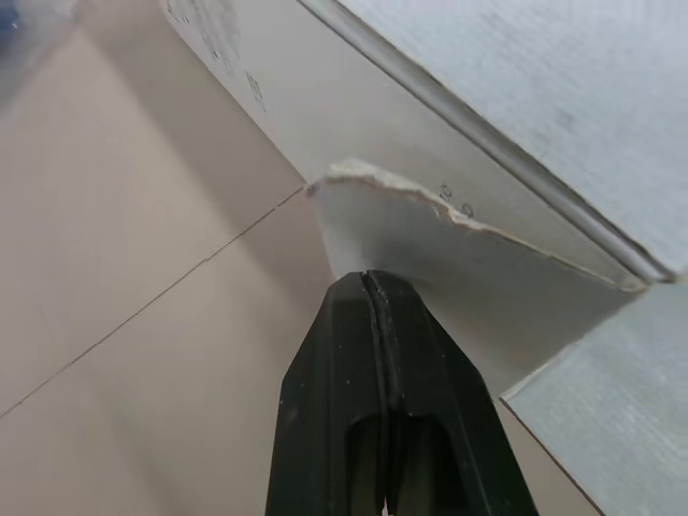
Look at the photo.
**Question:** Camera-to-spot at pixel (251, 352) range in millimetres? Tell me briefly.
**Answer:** About 161 millimetres.

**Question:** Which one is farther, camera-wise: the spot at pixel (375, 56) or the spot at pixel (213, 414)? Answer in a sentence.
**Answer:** That would be the spot at pixel (213, 414).

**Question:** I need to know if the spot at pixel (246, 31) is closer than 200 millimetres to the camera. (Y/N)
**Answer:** Y

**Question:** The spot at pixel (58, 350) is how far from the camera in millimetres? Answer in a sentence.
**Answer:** The spot at pixel (58, 350) sits about 175 millimetres away.

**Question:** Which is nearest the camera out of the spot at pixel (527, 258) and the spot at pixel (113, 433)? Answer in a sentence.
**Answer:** The spot at pixel (527, 258) is nearer.

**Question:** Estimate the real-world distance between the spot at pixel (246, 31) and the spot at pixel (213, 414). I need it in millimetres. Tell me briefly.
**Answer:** Roughly 128 millimetres.

